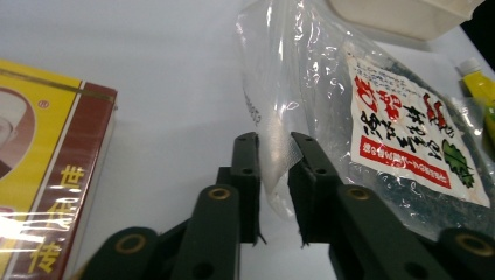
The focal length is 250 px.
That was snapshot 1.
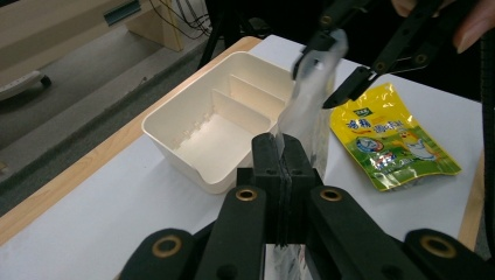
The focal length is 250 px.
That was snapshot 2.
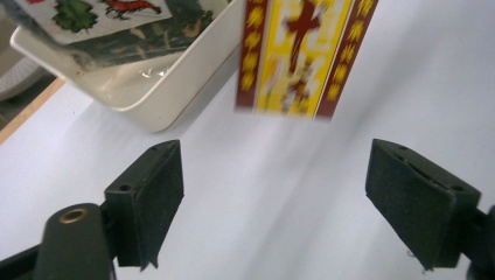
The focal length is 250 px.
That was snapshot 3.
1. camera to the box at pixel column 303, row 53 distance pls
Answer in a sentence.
That's 13.1 cm.
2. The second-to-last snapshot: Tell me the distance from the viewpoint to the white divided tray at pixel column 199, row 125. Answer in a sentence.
It's about 46.6 cm away.
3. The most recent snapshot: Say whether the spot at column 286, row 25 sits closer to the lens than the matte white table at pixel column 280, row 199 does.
yep
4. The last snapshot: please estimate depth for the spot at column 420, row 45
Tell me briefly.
Depth: 21.1 cm.
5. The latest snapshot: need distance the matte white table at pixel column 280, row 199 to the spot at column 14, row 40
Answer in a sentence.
My estimate is 26.0 cm.
